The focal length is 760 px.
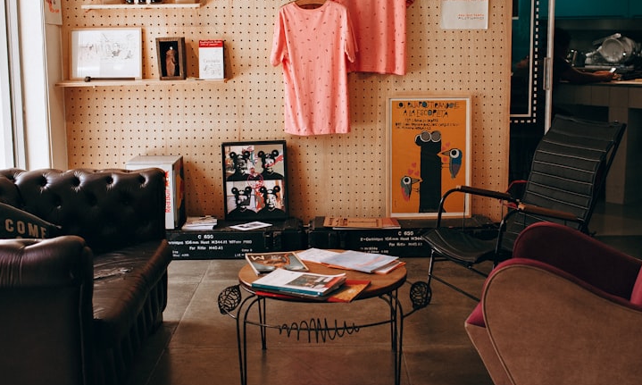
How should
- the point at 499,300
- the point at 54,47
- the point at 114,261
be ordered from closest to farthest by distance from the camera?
the point at 499,300
the point at 114,261
the point at 54,47

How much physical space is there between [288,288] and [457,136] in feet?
9.26

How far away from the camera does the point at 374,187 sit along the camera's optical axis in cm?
560

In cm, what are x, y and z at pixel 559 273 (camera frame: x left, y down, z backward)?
(-82, 28, -260)

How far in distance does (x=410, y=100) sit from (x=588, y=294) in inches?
121

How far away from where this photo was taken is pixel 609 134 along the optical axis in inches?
163

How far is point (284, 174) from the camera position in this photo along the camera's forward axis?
217 inches

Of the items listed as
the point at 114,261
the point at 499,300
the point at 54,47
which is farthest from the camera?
the point at 54,47

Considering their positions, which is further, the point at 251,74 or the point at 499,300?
the point at 251,74

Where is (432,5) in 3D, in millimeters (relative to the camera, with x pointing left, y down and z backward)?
(-794, -1328, -5370)

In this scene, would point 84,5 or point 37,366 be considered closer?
point 37,366

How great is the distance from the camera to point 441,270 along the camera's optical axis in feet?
16.7

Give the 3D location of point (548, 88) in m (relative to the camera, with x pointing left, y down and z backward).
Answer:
(-1.71, -0.78, -5.65)

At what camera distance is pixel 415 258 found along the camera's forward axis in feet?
17.6

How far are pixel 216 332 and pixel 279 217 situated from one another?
1.63m

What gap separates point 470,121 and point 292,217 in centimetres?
147

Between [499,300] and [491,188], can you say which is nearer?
[499,300]

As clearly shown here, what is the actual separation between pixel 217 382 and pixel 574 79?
486cm

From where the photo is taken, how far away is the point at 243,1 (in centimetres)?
535

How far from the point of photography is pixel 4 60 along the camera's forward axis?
5.00 m

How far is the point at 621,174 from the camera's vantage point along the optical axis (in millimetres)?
6921

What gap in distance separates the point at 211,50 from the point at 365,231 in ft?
5.45

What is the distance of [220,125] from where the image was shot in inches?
217
